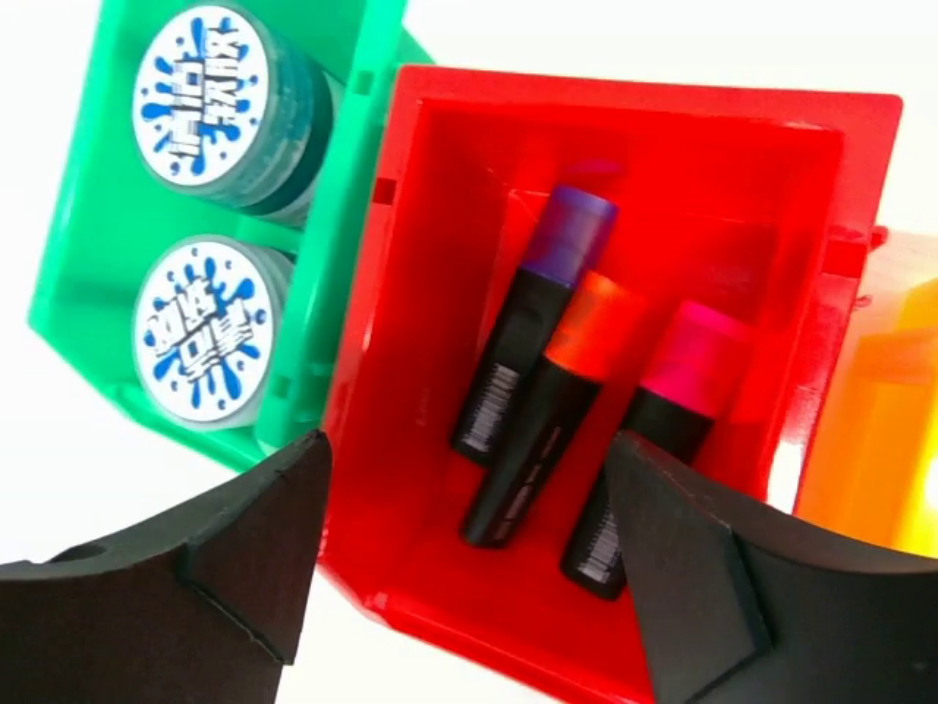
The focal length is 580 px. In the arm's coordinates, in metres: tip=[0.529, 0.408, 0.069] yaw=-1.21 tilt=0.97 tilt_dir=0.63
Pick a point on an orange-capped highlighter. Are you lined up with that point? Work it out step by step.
Orange-capped highlighter: at (578, 360)
Spot straight below the gripper: (527, 431)
Offset right in the image ≈ 0.018 m
Offset up in the image ≈ 0.024 m
Image right, in the arm's axes = (cos(yaw), sin(yaw)) = (cos(-1.21), sin(-1.21)) = (0.353, -0.936)
Image up, in the arm's axes = (-sin(yaw), cos(yaw)) = (0.936, 0.353)
Move = offset right × image right + offset up × image up = 0.018 × (0.353, -0.936) + 0.024 × (0.936, 0.353) = (0.029, -0.008) m
Goal = tip + move = (0.529, 0.408) + (0.029, -0.008) = (0.558, 0.400) m
Distance to move = √(0.029² + (-0.008)²) = 0.030 m
Lined up (within 0.02 m)? 0.030 ≥ 0.02, so no
